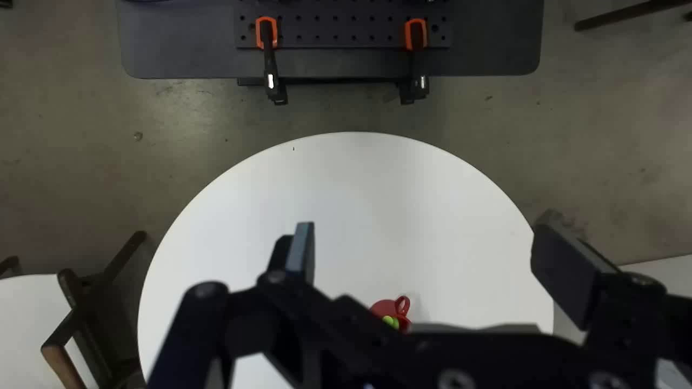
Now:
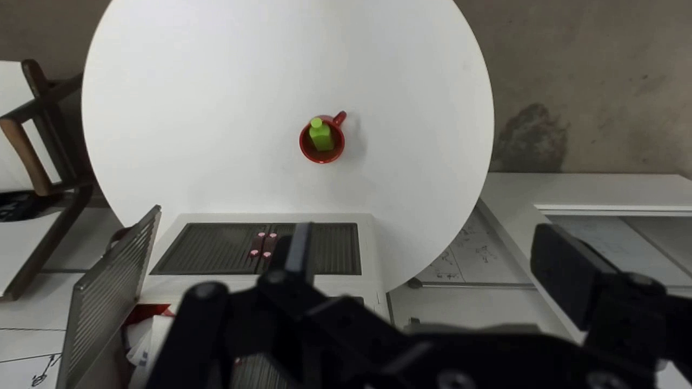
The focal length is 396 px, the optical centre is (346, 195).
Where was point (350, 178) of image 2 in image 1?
hidden
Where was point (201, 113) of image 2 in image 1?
hidden
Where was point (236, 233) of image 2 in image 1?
out of view
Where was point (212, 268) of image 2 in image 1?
out of view
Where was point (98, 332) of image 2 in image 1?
out of view
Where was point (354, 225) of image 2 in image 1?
out of view
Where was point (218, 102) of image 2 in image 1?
hidden
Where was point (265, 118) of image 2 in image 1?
hidden
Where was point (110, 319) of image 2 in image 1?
out of view
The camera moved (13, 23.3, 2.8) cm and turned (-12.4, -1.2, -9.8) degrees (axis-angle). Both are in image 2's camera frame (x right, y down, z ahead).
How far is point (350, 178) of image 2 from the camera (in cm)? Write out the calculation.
Same point in image 1: hidden, so can't triangulate
Depth ≈ 92.4 cm
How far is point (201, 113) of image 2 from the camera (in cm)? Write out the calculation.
Same point in image 1: hidden, so can't triangulate
Depth ≈ 86.9 cm
